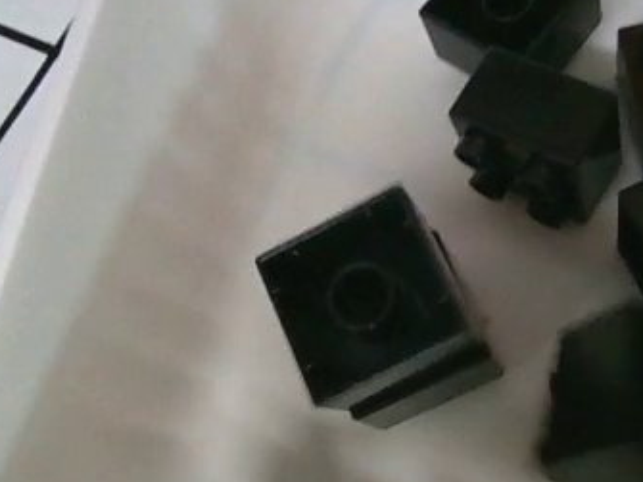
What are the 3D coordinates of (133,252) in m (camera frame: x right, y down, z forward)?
(-0.042, 0.003, 0.178)

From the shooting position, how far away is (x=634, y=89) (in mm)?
162

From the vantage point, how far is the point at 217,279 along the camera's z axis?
20.0cm

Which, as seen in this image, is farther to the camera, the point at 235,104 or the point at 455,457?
the point at 235,104

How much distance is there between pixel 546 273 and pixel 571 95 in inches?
1.70

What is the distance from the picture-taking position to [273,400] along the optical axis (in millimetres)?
189

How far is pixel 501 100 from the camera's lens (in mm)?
159

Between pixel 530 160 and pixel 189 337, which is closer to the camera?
pixel 530 160

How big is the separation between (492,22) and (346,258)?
7.4cm

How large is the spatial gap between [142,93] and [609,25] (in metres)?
0.116

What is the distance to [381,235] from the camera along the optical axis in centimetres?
14.1

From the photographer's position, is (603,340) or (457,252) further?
(457,252)

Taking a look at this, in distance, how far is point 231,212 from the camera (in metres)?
0.204

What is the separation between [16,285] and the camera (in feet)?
0.494

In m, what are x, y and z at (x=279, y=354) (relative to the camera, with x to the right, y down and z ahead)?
(-0.010, 0.028, 0.193)

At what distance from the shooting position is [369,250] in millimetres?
141

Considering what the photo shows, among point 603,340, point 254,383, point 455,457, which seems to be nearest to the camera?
point 603,340

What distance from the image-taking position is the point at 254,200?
207mm

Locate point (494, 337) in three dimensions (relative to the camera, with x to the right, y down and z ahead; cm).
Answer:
(4.0, 2.2, 17.3)

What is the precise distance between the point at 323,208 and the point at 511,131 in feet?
0.205

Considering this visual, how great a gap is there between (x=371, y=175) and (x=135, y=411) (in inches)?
3.21

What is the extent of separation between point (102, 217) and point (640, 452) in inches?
4.64

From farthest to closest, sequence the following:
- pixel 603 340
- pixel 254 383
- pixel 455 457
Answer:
pixel 254 383, pixel 455 457, pixel 603 340
